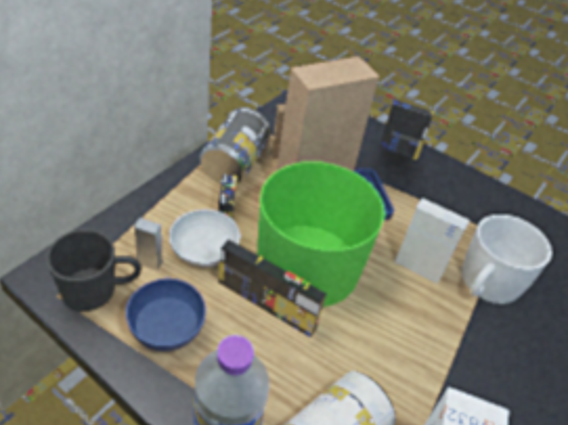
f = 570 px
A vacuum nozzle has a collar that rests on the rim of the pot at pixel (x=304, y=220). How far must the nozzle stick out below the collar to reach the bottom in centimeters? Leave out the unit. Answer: 11.4
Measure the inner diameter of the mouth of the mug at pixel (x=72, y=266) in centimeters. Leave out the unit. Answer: 7.1
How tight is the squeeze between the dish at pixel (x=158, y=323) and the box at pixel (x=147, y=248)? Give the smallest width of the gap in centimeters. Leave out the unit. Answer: 3.7
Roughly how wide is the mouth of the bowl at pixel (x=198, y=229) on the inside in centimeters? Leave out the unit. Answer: 8.8
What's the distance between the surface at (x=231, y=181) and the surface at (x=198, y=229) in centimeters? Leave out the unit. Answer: 8.6
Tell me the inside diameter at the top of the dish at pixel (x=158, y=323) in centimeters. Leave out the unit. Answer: 8.7
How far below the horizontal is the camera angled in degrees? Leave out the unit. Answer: 46
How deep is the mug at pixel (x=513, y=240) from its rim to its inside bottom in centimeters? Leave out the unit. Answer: 7.4
